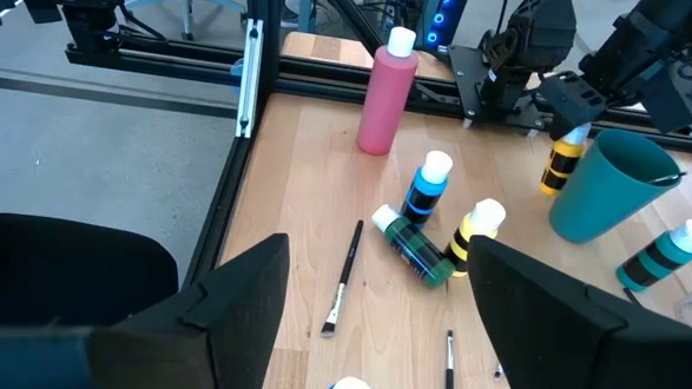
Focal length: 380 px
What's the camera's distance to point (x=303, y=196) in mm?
453

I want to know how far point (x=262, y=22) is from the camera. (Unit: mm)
487

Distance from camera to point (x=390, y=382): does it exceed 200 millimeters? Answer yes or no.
yes

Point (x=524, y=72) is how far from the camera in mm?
538

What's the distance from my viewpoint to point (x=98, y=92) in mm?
1735

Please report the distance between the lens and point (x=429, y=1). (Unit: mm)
1733

